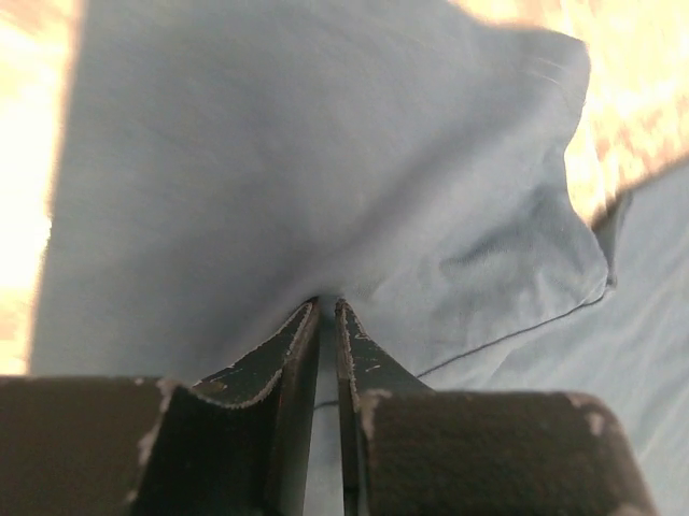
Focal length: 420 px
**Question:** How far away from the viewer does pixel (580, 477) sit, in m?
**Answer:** 0.029

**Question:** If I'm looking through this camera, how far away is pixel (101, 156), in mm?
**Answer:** 120

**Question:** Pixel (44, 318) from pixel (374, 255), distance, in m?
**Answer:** 0.104

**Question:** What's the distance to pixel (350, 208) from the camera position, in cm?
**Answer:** 14.8

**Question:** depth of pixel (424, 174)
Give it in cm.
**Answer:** 15.6

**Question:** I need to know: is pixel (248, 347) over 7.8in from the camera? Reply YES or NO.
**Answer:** NO

